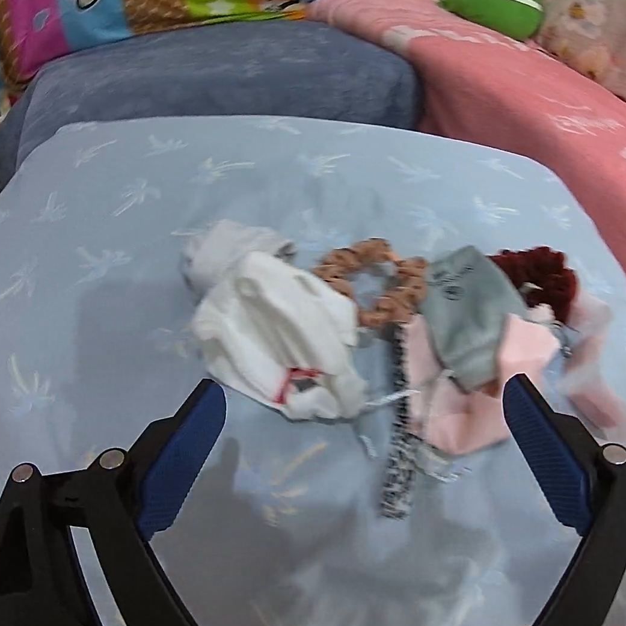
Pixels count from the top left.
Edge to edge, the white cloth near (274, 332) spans 8.8 cm.
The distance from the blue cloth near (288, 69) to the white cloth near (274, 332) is 51.7 cm.
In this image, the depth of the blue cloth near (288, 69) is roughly 52.7 cm.
